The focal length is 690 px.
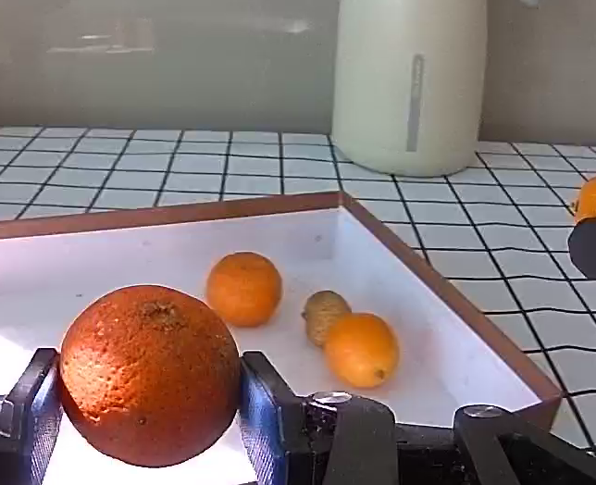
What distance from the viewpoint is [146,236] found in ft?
1.249

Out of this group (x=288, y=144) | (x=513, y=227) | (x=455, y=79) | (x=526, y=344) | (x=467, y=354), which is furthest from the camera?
(x=288, y=144)

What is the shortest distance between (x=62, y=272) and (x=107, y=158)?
0.765 feet

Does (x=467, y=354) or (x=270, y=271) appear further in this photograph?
(x=270, y=271)

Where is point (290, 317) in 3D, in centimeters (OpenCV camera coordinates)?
(-0.4, 3.9, 36.9)

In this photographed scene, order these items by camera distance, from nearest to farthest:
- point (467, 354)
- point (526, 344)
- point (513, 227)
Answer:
1. point (467, 354)
2. point (526, 344)
3. point (513, 227)

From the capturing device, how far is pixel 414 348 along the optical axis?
344 millimetres

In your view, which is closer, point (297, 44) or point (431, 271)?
point (431, 271)

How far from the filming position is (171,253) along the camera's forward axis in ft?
1.276

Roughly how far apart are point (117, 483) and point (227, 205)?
18.7 centimetres

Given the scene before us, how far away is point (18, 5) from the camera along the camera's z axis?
2.078 ft

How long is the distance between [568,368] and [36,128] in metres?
0.532

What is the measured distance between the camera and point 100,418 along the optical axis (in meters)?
0.127

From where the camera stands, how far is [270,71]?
26.43 inches

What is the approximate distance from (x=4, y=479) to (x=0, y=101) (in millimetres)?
666

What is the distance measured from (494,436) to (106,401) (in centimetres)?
7.2

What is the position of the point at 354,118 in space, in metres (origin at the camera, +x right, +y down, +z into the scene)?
(0.049, -0.102, 0.573)

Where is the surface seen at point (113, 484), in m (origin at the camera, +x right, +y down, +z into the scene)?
(-0.069, 0.096, 0.253)

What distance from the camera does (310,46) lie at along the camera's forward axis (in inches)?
26.05

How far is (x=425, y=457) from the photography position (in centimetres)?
9.8

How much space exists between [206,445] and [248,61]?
57.5 cm

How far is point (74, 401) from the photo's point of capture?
0.423ft

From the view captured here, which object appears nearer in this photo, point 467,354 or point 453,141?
point 467,354
